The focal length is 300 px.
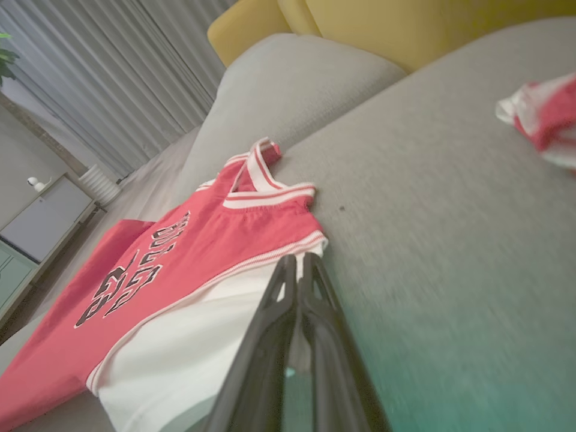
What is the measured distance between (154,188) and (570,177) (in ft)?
8.693

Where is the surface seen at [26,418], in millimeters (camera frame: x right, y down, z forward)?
(-189, 145, 197)

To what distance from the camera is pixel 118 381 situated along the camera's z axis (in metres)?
0.153

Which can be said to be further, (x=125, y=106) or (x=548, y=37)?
(x=125, y=106)

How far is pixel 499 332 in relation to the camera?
0.112 meters

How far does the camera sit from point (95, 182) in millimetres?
3050

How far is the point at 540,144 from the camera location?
0.473ft

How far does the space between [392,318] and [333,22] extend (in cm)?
111.3

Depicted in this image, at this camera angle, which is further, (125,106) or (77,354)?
(125,106)

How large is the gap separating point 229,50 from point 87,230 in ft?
6.690

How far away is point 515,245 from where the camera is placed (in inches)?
5.22

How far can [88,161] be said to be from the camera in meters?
3.334

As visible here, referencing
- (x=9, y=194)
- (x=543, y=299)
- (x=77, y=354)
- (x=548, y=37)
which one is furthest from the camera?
(x=9, y=194)

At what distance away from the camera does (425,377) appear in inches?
4.48

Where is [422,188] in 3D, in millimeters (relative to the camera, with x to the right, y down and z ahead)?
(86, -18, 189)

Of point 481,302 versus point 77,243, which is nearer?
point 481,302

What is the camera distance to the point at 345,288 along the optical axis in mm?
163

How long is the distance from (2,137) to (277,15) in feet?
8.615

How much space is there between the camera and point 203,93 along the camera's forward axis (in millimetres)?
3420

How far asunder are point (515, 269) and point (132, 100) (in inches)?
156.54

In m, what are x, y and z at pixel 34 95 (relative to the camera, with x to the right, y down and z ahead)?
(-2.760, -1.317, 3.297)

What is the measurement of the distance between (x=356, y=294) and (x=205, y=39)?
3.634m

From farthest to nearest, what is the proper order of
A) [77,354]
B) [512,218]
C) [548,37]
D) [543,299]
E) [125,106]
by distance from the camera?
[125,106], [548,37], [77,354], [512,218], [543,299]
